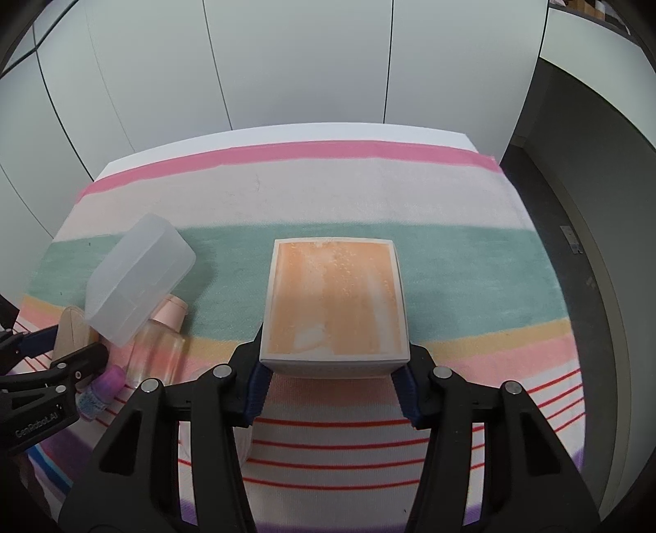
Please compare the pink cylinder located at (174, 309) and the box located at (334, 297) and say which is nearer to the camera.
The box
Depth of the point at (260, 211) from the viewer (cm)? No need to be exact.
Around 19 cm
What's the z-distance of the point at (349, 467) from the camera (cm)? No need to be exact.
Around 9 cm
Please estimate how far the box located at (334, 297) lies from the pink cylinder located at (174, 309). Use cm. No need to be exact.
Around 10 cm
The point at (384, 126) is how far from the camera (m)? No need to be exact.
Around 0.26 m
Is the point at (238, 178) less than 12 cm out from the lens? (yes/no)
No
